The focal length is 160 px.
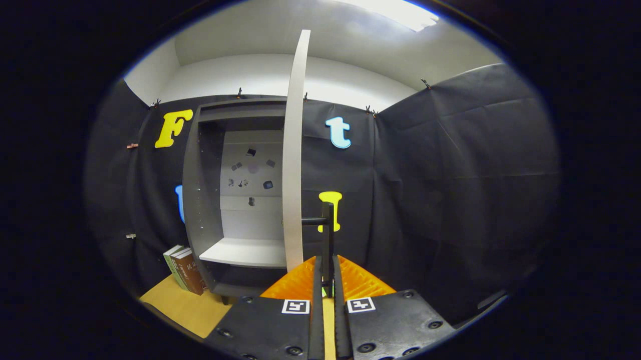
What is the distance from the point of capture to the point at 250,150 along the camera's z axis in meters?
0.710

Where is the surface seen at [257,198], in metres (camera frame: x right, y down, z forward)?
(-0.310, 0.062, 0.710)

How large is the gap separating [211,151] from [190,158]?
0.183 meters

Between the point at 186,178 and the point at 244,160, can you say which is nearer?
the point at 186,178

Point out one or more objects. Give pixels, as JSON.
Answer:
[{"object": "cabinet door", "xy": [294, 165]}, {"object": "tan bench", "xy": [185, 307]}]

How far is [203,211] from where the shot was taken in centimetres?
47.6

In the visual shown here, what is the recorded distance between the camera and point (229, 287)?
1.526 feet

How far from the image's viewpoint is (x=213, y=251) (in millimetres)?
464

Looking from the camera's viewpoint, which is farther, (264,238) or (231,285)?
(264,238)

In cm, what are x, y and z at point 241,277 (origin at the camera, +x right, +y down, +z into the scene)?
(-38.2, 47.7, 56.9)

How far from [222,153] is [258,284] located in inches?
27.96

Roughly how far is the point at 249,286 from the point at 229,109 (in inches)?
31.12

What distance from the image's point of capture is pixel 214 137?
54.9cm

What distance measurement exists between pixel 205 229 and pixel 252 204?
10.63 inches

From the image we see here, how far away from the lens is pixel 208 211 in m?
0.522

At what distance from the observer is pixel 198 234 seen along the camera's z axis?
412 millimetres

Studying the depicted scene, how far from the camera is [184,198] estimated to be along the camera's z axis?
34.9cm
